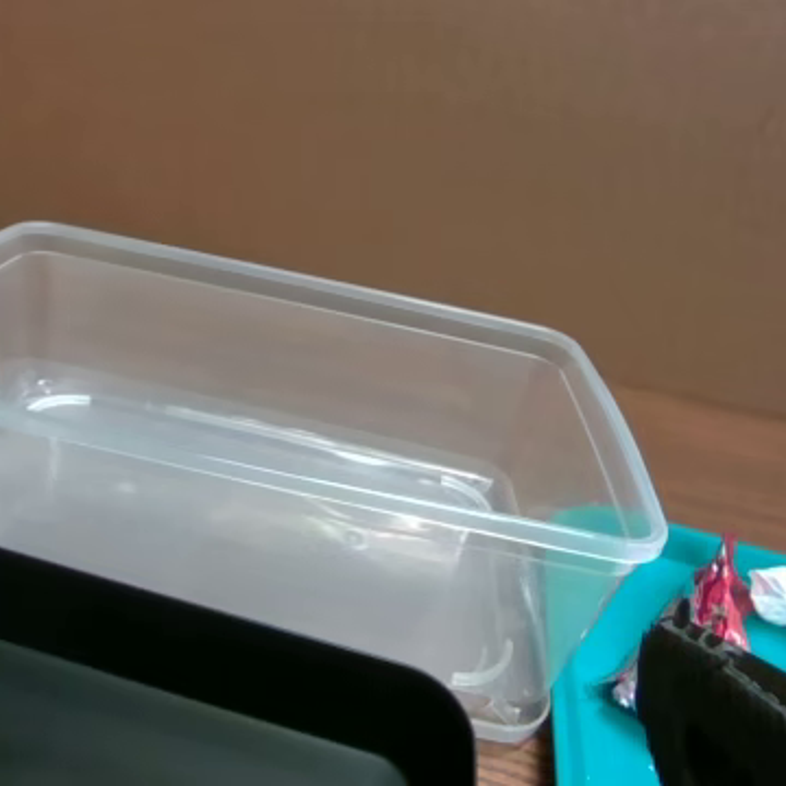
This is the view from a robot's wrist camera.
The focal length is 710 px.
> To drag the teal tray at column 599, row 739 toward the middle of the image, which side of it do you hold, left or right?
Left.
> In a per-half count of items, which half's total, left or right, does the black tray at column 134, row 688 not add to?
Right.
